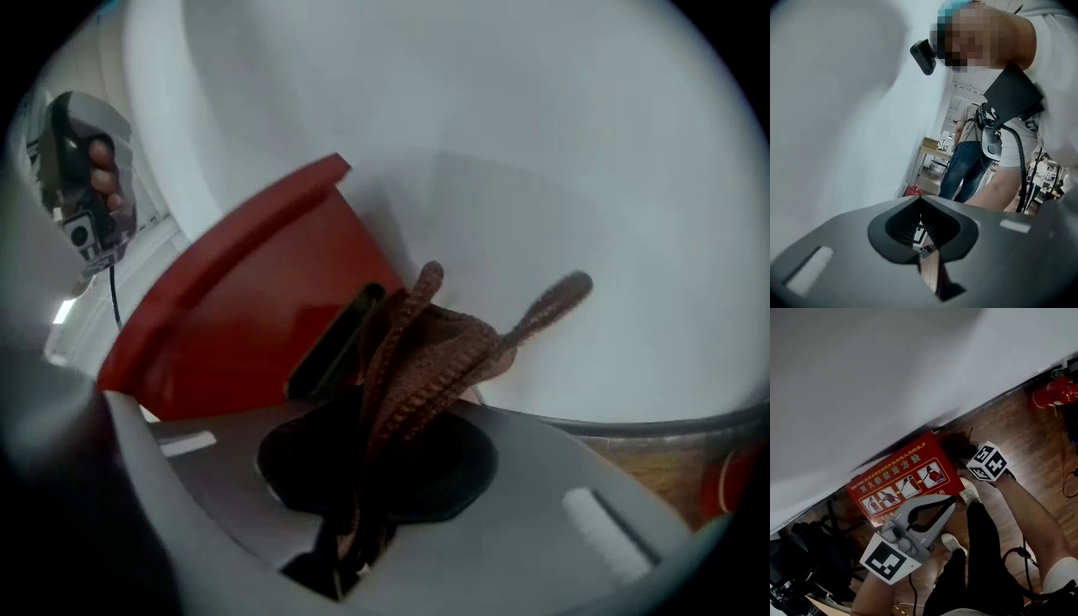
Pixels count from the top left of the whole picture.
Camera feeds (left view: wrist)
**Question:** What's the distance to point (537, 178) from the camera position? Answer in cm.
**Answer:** 9.1 cm

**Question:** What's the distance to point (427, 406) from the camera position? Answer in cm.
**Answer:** 6.5 cm

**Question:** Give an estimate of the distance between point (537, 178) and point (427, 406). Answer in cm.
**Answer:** 16.1 cm

